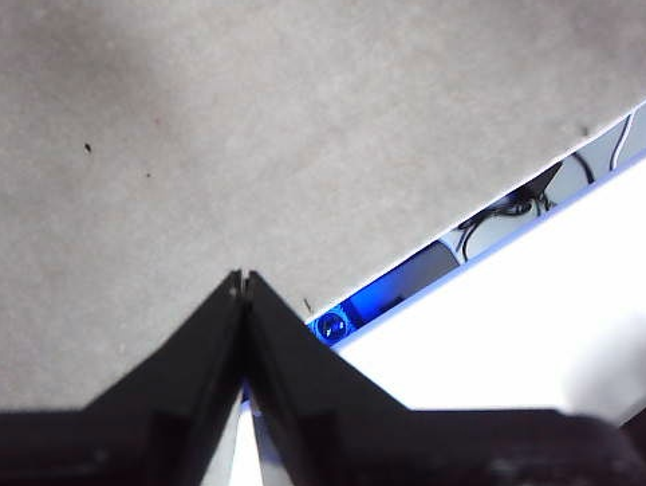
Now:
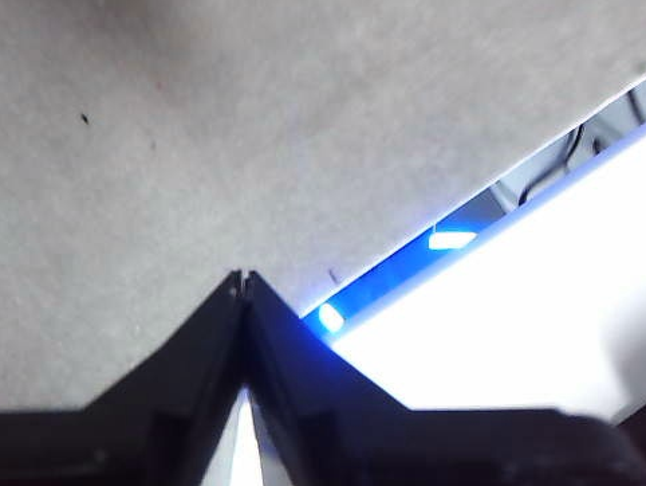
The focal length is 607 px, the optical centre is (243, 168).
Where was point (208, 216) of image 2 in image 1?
[195, 242]
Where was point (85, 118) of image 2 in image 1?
[88, 147]
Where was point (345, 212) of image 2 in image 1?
[320, 245]
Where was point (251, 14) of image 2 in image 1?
[242, 64]
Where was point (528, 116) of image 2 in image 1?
[486, 167]
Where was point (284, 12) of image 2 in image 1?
[272, 65]
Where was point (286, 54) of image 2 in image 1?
[272, 101]
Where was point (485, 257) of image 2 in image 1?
[448, 294]
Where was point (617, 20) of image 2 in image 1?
[563, 89]
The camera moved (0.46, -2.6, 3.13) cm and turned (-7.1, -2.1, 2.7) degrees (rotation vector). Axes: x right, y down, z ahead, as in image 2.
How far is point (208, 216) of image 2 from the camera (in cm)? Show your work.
Same point in image 1: (195, 242)
Lens distortion: small
Corrected for the turn = (195, 242) rotated by (7.1, 2.1, -2.7) degrees = (219, 168)
Shift in y = 168 - 216 = -48 px
Pixels from centre = 168 - 168 = 0 px
Depth = (focal length * move down - pixels from centre * move ahead) / shift = (607 * (-2.6) - 0 * 3.13) / (-48) = (-1578.2 - 0) / (-48) = -1578.2 / (-48) = 32.9 cm
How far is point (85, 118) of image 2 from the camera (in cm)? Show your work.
Same point in image 1: (88, 147)
Lens distortion: small
Corrected for the turn = (88, 147) rotated by (7.1, 2.1, -2.7) degrees = (107, 78)
Shift in y = 78 - 118 = -40 px
Pixels from centre = 78 - 168 = -90 px
Depth = (focal length * move down - pixels from centre * move ahead) / shift = (607 * (-2.6) - (-90) * 3.13) / (-40) = (-1578.2 - (-281.7)) / (-40) = -1296.5 / (-40) = 32.4 cm
